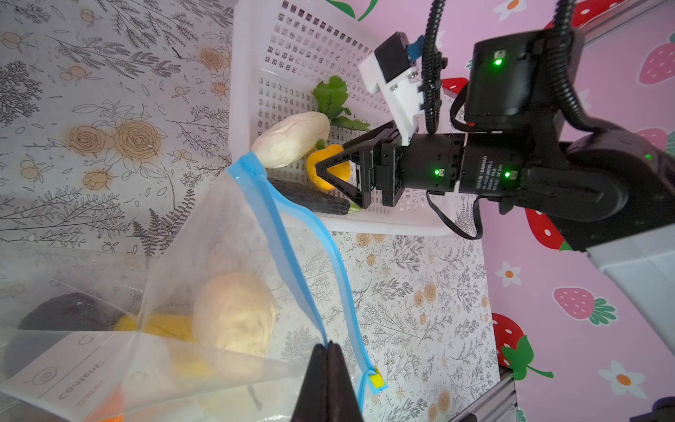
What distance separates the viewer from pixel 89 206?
0.24m

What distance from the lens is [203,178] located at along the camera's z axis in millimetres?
294

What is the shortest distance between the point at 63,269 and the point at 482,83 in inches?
15.94

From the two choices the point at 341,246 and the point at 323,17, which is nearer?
the point at 323,17

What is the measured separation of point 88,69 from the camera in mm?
248

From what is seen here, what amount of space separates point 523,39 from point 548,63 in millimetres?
24

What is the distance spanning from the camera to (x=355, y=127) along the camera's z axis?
0.40 meters

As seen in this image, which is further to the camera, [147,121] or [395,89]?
[147,121]

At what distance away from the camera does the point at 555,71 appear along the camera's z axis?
167mm

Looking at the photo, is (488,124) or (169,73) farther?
(169,73)

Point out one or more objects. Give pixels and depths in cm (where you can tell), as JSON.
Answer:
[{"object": "basket", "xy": [292, 44], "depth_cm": 32.9}, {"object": "bag", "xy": [204, 234]}]

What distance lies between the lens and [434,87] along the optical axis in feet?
0.74

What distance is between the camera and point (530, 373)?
60.4 cm

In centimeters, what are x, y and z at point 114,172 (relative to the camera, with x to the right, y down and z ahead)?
(-22.5, -4.9, 25.0)

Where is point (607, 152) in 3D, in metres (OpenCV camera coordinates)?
(0.196, -0.045, 0.165)

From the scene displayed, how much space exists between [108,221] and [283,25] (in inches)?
11.66

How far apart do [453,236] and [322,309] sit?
1.269 ft

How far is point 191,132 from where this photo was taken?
0.963 feet
